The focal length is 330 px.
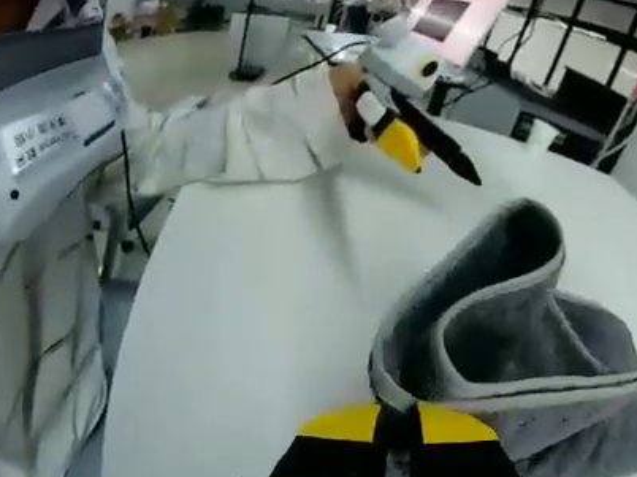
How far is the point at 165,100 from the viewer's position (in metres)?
2.730

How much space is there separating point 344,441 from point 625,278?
539 mm

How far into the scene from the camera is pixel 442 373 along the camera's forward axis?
0.112m

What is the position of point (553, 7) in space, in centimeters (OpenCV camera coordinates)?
(303.9, -338.8, 297.5)

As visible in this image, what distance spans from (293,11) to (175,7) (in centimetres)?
225.8

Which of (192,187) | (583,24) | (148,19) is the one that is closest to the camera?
(192,187)

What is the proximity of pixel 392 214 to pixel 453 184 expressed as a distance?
157 millimetres

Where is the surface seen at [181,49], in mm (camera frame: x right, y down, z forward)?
(-2292, -2892, 4330)

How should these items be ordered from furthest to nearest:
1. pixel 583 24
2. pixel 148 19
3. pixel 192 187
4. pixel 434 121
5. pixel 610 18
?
pixel 148 19
pixel 583 24
pixel 610 18
pixel 434 121
pixel 192 187

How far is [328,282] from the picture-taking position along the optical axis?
0.279 metres

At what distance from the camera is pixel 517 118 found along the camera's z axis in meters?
1.849

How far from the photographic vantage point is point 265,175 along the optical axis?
379 mm

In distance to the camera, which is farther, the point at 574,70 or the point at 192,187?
the point at 574,70

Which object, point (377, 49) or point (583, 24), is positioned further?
point (583, 24)

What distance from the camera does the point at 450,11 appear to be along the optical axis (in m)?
0.570

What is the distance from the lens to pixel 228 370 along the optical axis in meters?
0.205

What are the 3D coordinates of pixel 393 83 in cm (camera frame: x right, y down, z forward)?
(7.7, -17.4, 33.8)

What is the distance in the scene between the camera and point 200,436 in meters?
0.167

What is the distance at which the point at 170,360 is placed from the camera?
0.203 metres

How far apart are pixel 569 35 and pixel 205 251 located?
16.006ft

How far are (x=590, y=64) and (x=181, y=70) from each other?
4909 mm

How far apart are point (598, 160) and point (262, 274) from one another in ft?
9.518
